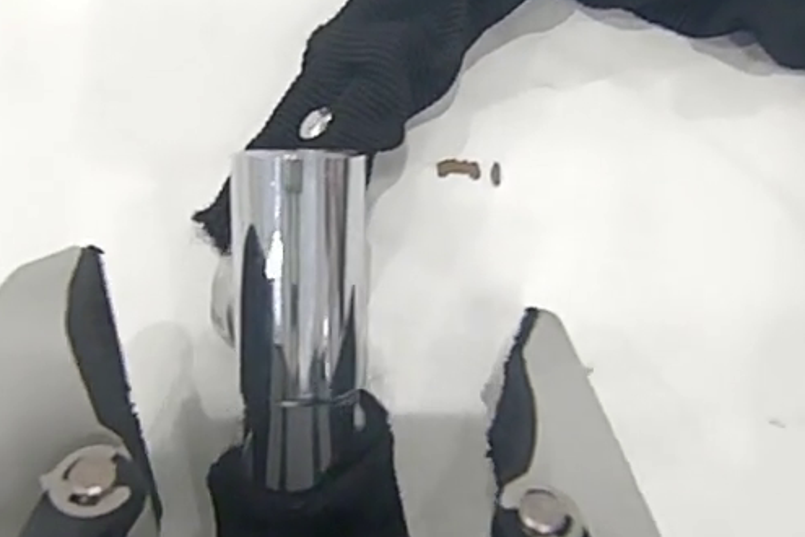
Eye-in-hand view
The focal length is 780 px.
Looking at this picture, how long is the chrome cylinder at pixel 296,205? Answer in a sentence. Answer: Measured along its longest side, the chrome cylinder at pixel 296,205 is about 0.05 meters.
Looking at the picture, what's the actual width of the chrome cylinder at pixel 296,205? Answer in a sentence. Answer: The span of the chrome cylinder at pixel 296,205 from edge to edge is 0.02 meters.
